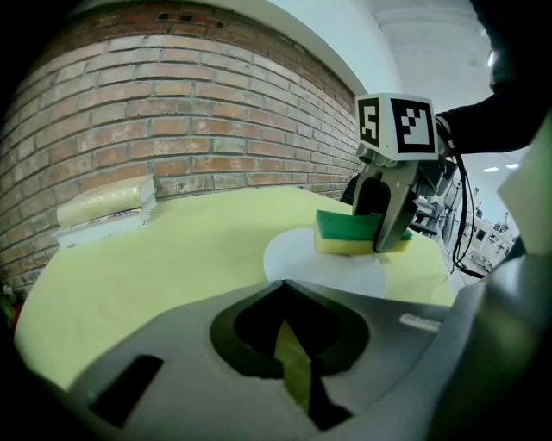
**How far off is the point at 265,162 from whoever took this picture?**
It's roughly 19.2 in from the lens.

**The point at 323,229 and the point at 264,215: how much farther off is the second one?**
Something like 4.6 in.

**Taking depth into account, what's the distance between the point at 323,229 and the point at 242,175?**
About 15.2 in apart.

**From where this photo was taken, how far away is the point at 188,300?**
I'd say 3.8 in.

